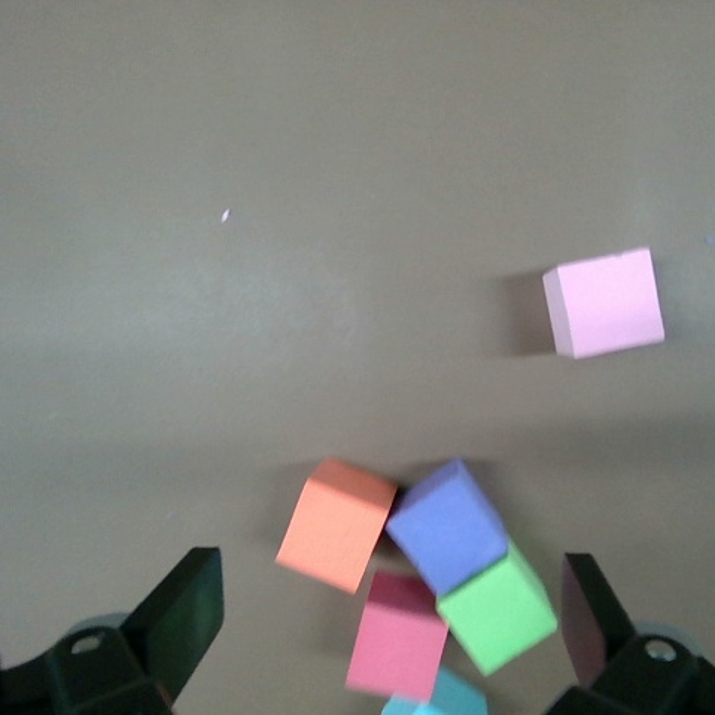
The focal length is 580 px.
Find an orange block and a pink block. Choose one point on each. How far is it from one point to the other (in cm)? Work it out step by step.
Orange block: at (337, 525), depth ≈ 38.5 cm
Pink block: at (601, 298), depth ≈ 36.7 cm
Gap across the image ≈ 22.7 cm
Depth gap = 38.5 - 36.7 = 1.8 cm
Straight-line distance = √(gap across the image² + depth gap²) = √(22.7² + 1.8²) = 22.8 cm
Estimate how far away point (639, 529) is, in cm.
44.5
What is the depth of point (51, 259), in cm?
44.0
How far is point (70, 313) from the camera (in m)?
0.442
